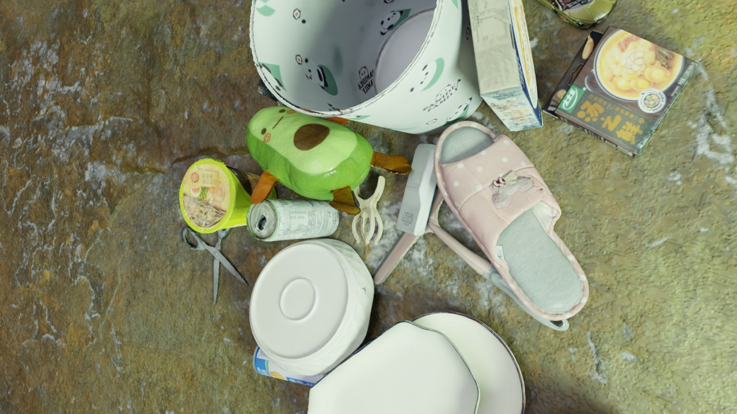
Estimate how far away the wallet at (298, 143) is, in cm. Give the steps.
Edges: (292, 109), (292, 189)
Actual span: about 12.6 cm
Span in pixels = 189 - 109 = 80 px
Focal length: about 530 px
Depth = focal length * actual span / span in pixels = 530 * 12.6 / 80 = 83.5 cm
